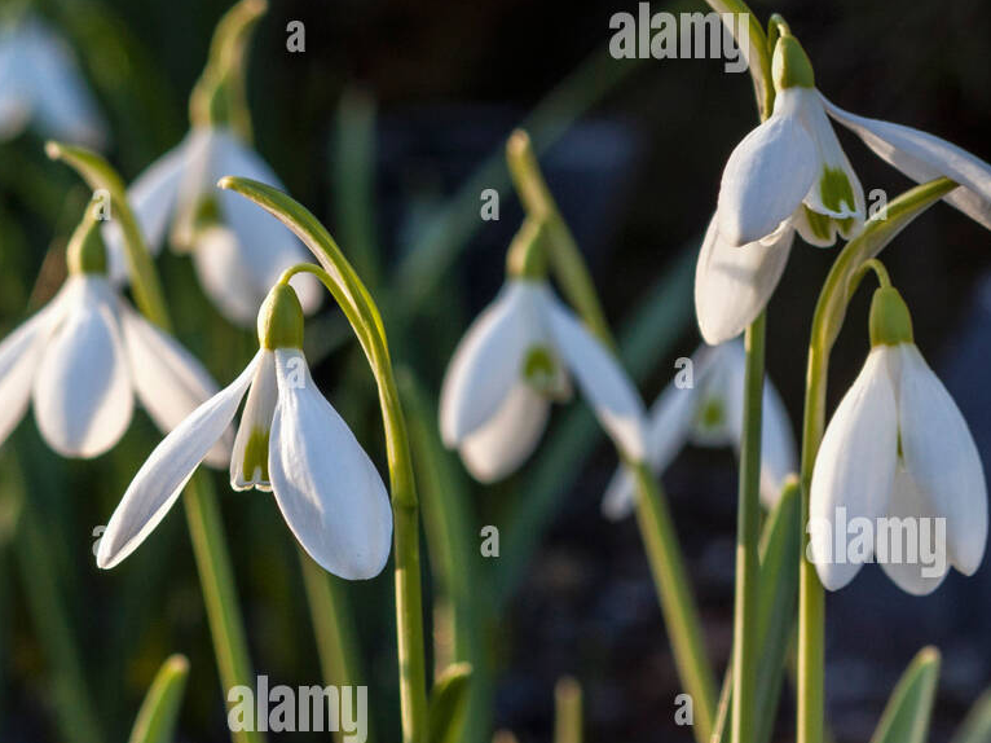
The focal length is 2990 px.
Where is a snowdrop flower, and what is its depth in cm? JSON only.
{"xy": [824, 194], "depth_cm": 29.4}
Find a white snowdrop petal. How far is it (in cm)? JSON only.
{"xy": [853, 470], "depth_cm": 29.5}
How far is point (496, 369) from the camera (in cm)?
36.1
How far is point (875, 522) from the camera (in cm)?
29.6
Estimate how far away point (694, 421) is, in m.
0.379
